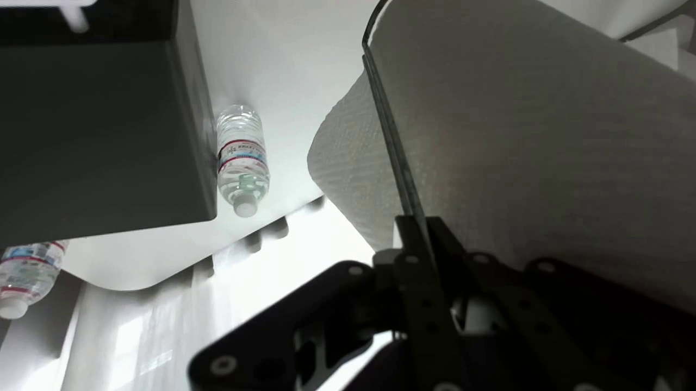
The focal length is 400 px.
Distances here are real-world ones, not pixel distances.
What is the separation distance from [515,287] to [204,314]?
2.439 ft

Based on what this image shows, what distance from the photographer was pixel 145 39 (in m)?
0.314

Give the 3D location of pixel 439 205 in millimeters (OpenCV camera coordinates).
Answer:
(37, 3, 169)

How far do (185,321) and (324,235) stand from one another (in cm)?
31.2

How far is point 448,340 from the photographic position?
3.31 inches

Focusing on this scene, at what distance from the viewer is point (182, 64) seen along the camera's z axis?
1.119 feet

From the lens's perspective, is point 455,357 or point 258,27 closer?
point 455,357

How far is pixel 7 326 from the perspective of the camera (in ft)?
2.829

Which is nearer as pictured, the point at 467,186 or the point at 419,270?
the point at 419,270

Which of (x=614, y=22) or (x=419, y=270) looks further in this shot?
(x=614, y=22)

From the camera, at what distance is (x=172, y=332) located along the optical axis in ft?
2.464

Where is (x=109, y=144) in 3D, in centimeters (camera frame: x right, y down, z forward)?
(-21.6, -4.8, 35.7)

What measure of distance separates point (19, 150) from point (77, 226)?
9.8cm

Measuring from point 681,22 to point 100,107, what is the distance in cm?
86.2

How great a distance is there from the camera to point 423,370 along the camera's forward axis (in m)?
0.074

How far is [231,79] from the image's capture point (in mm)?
551

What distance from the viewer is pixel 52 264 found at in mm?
528

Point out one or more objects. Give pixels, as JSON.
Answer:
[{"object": "metal rod", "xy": [395, 136]}, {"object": "roll", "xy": [533, 136]}]
